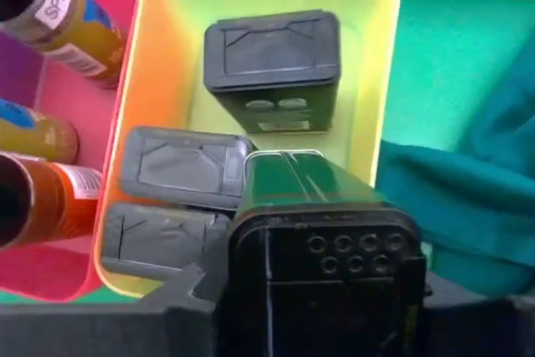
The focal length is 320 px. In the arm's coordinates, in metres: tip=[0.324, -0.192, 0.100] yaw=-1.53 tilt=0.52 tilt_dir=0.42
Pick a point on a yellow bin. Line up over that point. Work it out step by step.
Yellow bin: at (165, 97)
Where the gripper would land: (293, 235)
Error right in the picture ≈ -0.083 m
Error up in the picture ≈ 0.078 m
Picture right, in the arm's axes = (cos(yaw), sin(yaw)) = (cos(-1.53), sin(-1.53)) = (0.041, -0.999)
Picture up, in the arm's axes = (-sin(yaw), cos(yaw)) = (0.999, 0.041)
Move = error right * picture right + error up * picture up = -0.083 * (0.041, -0.999) + 0.078 * (0.999, 0.041) = (0.075, 0.086) m
New position = tip + move = (0.324, -0.192) + (0.075, 0.086) = (0.399, -0.106) m
Distance to move = sqrt(0.075^2 + 0.086^2) = 0.114 m
Lined up to begin with (within 0.02 m)? 0.114 >= 0.02, so no
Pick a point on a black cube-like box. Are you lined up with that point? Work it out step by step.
Black cube-like box: at (271, 54)
Where the gripper would land: (293, 235)
Error right in the picture ≈ -0.010 m
Error up in the picture ≈ 0.072 m
Picture right, in the arm's axes = (cos(yaw), sin(yaw)) = (cos(-1.53), sin(-1.53)) = (0.041, -0.999)
Picture up, in the arm's axes = (-sin(yaw), cos(yaw)) = (0.999, 0.041)
Move = error right * picture right + error up * picture up = -0.010 * (0.041, -0.999) + 0.072 * (0.999, 0.041) = (0.072, 0.013) m
New position = tip + move = (0.324, -0.192) + (0.072, 0.013) = (0.396, -0.179) m
Distance to move = sqrt(0.072^2 + 0.013^2) = 0.073 m
Lined up (within 0.02 m)? 0.073 >= 0.02, so no
